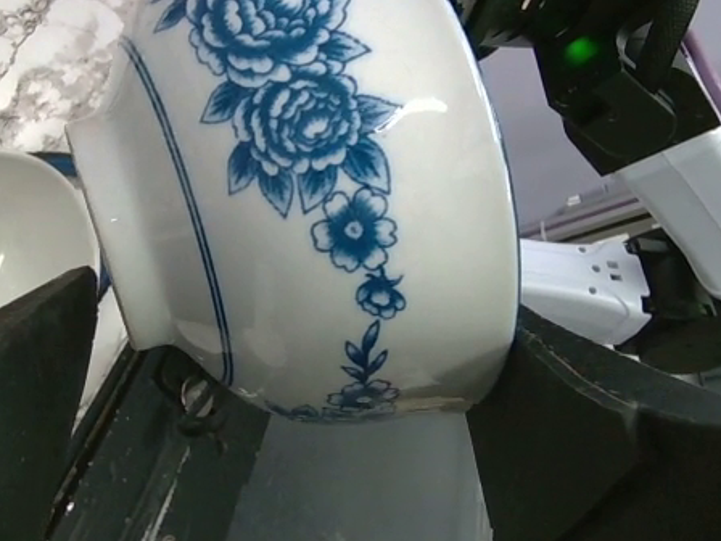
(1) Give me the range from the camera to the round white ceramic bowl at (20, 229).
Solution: Approximately 30.8 cm.
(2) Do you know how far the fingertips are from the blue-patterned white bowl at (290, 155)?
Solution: Approximately 6.1 cm.
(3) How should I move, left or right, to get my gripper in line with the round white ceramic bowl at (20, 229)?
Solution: Left.
